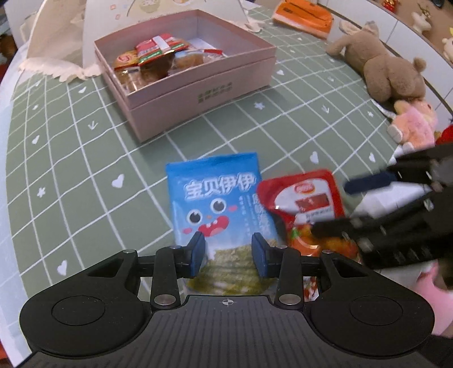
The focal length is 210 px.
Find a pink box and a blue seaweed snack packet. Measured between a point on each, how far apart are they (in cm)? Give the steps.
Pink box: at (183, 95), depth ≈ 20.1 cm
Blue seaweed snack packet: at (213, 192), depth ≈ 18.3 cm
Offset across the image ≈ 10.4 cm
Depth offset = 20.1 - 18.3 = 1.8 cm
Straight-line distance = sqrt(offset across the image^2 + depth offset^2) = sqrt(10.4^2 + 1.8^2) = 10.6 cm
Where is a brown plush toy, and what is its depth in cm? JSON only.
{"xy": [389, 76], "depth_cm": 27.2}
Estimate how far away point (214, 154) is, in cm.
22.0
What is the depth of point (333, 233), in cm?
13.3
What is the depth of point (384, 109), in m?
0.313
